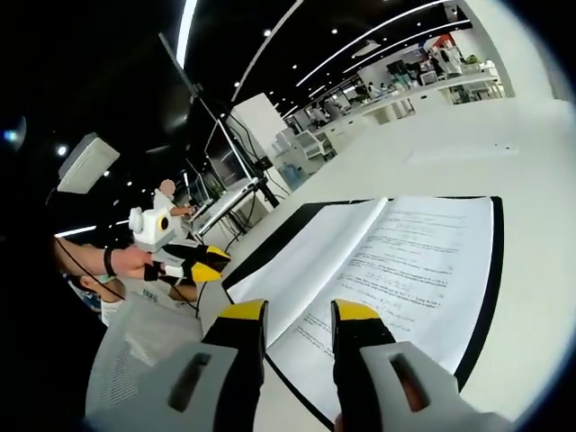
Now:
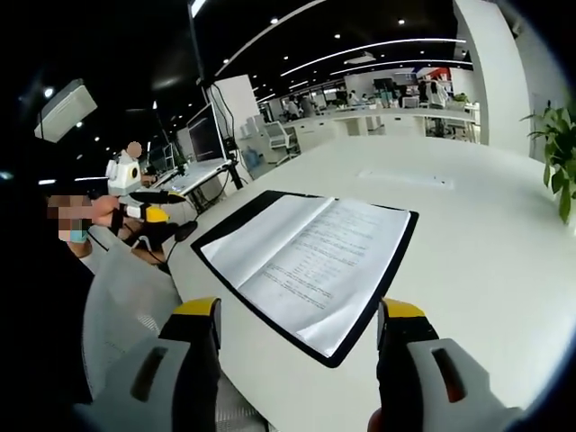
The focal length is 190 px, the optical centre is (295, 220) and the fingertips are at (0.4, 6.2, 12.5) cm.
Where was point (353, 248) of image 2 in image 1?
[431, 275]
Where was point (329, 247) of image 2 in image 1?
[396, 277]
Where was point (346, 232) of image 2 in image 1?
[416, 249]
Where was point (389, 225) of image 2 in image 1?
[470, 223]
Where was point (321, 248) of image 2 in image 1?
[384, 282]
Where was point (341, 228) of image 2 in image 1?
[407, 243]
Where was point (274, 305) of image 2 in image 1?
[313, 381]
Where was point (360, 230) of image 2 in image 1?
[434, 242]
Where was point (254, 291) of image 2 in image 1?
[287, 353]
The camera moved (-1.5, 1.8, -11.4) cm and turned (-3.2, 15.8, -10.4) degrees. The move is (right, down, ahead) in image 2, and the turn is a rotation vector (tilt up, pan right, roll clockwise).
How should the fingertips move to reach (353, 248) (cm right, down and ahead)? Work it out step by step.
Match in image 1: (431, 275)
Lens distortion: too large to triangulate
Estimated depth ≈ 29.6 cm
Right of the camera ≈ 9.4 cm
Down from the camera ≈ 4.6 cm
Offset = (right, down, depth) - fingertips = (9.4, 4.6, 29.6) - (0.4, 6.2, 12.5) = (9.0, -1.6, 17.1) cm
Between the fingers? no
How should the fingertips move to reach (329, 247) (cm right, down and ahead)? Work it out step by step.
Match in image 1: (396, 277)
Lens distortion: too large to triangulate
Estimated depth ≈ 31.3 cm
Right of the camera = (x - centre x) * depth / focal length = (329 - 295) * 31.3 / 190 = 5.6 cm
Down from the camera = (y - centre y) * depth / focal length = (247 - 220) * 31.3 / 190 = 4.4 cm
Offset = (right, down, depth) - fingertips = (5.6, 4.4, 31.3) - (0.4, 6.2, 12.5) = (5.2, -1.8, 18.8) cm
Between the fingers? no
